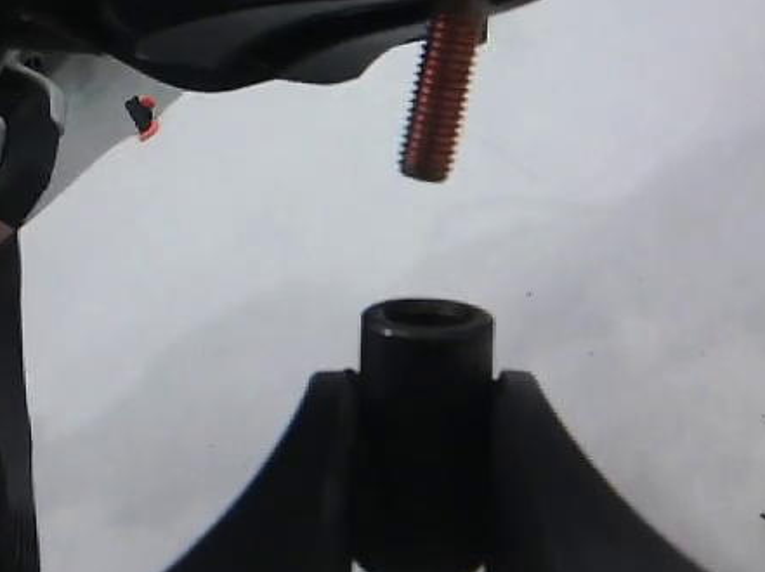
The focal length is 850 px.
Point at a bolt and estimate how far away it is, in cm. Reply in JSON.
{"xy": [434, 129], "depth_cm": 12.8}
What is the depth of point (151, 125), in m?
0.67
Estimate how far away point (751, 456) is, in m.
0.27
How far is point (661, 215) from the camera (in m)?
0.35
